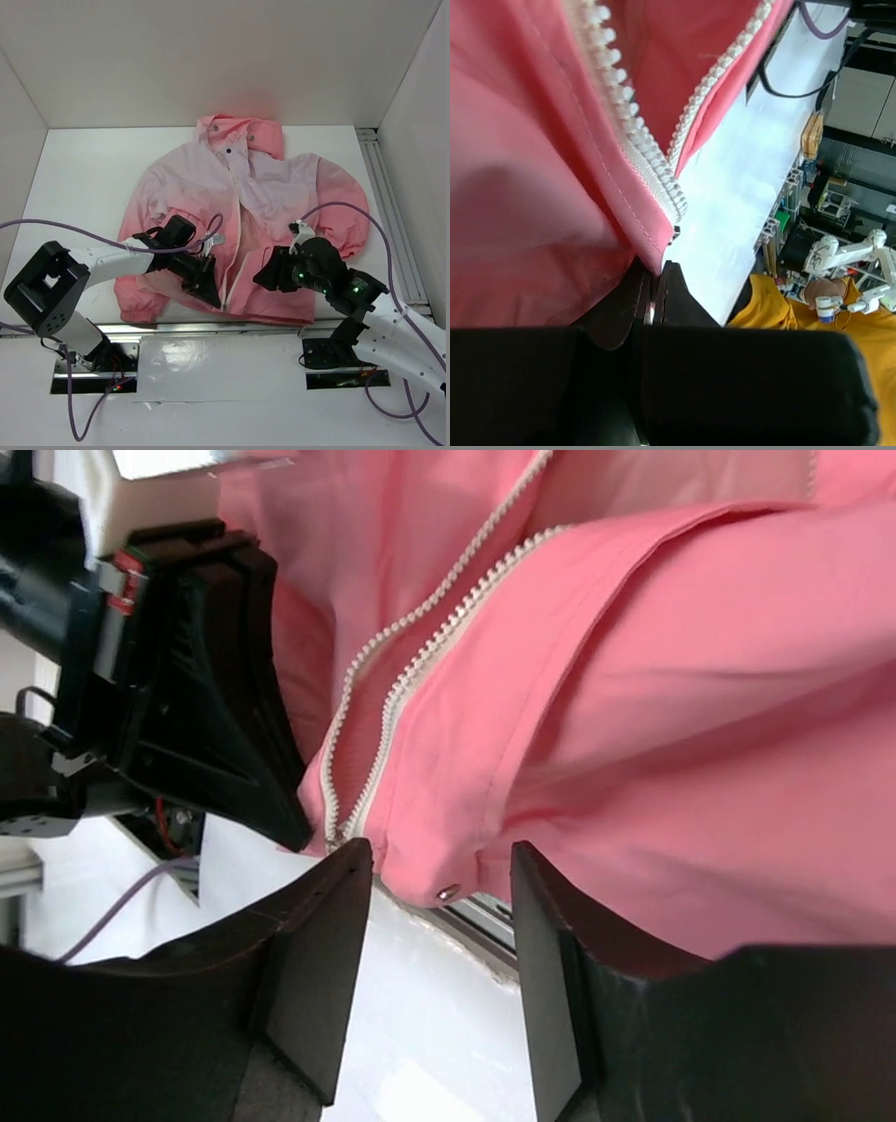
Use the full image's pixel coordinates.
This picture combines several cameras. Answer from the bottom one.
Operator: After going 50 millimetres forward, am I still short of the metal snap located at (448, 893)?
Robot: No.
